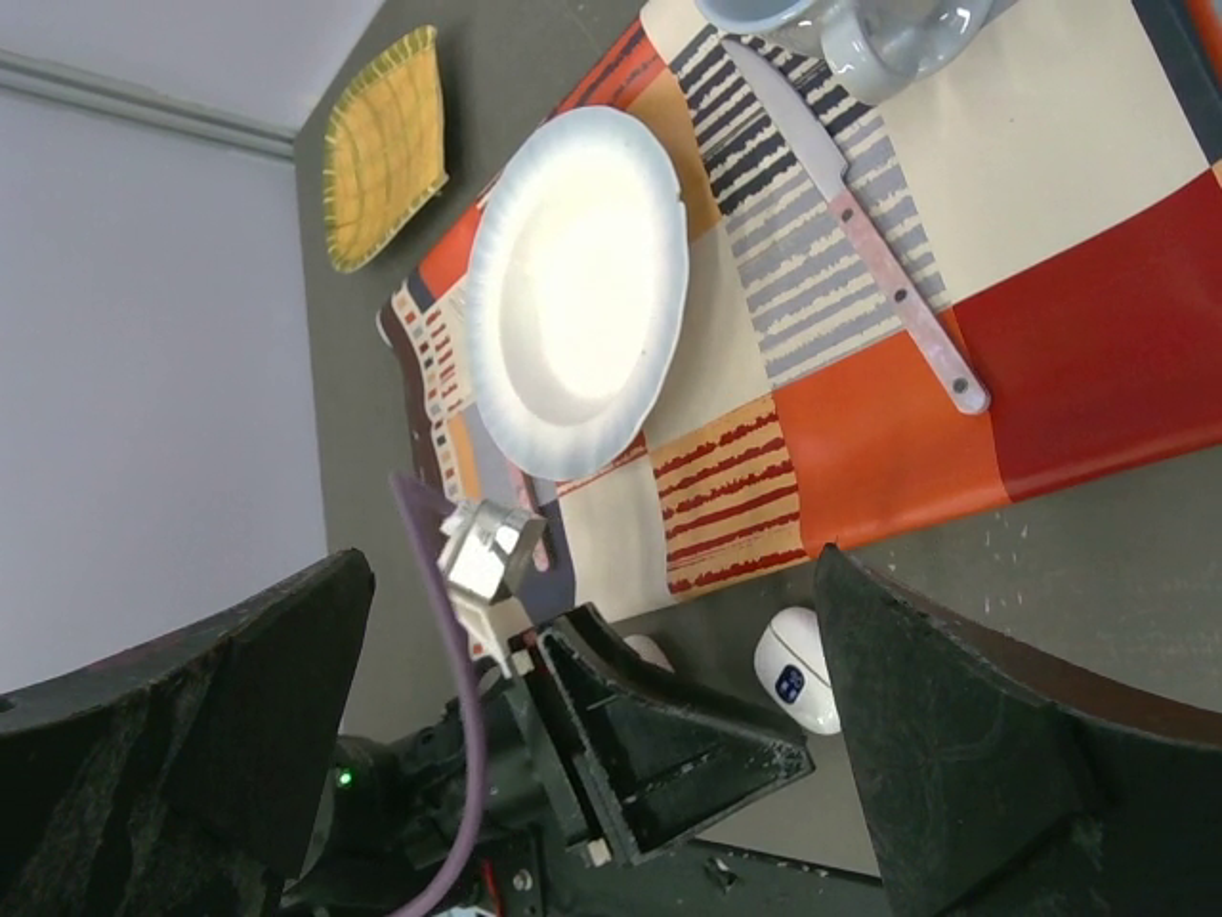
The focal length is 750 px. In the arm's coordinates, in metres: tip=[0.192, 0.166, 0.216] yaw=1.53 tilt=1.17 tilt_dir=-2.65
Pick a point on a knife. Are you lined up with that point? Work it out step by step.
Knife: pixel (812, 144)
Where the gripper would land if lowered vertically: (1013, 536)
Offset right in the image ≈ -0.078 m
Offset up in the image ≈ 0.177 m
Image right, in the arm's axes = (cos(yaw), sin(yaw)) = (cos(1.53), sin(1.53)) = (0.041, 0.999)
Image up, in the arm's axes = (-sin(yaw), cos(yaw)) = (-0.999, 0.041)
Move = offset right × image right + offset up × image up = -0.078 × (0.041, 0.999) + 0.177 × (-0.999, 0.041) = (-0.180, -0.071) m
Goal = tip + move = (0.192, 0.166) + (-0.180, -0.071) = (0.012, 0.095) m
Length of the move = √((-0.180)² + (-0.071)²) = 0.193 m
Lined up (within 0.02 m)? 0.193 ≥ 0.02, so no
